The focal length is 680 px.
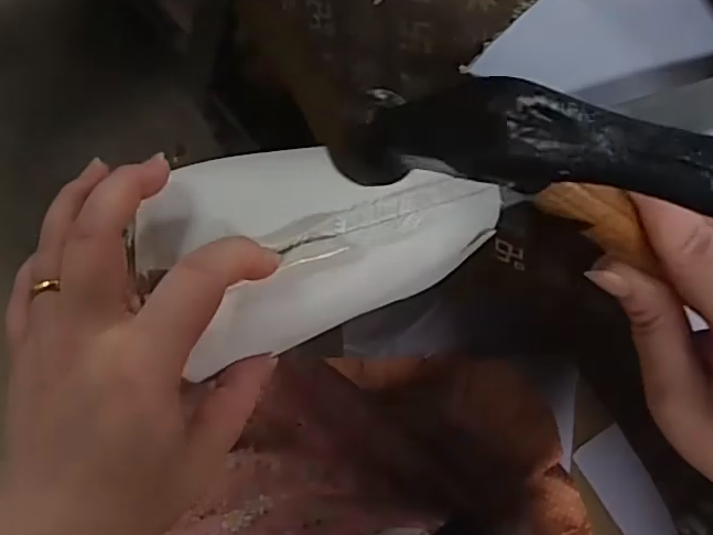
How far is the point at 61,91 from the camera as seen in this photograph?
97.1 cm

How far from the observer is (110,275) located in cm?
21.7

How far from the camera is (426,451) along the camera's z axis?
542mm

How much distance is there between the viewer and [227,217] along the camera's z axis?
0.258 meters

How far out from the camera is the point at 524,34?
0.343 metres

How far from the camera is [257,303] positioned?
26.0 cm

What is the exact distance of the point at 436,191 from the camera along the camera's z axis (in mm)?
287

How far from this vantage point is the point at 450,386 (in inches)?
23.67

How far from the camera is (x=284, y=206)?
0.267 metres
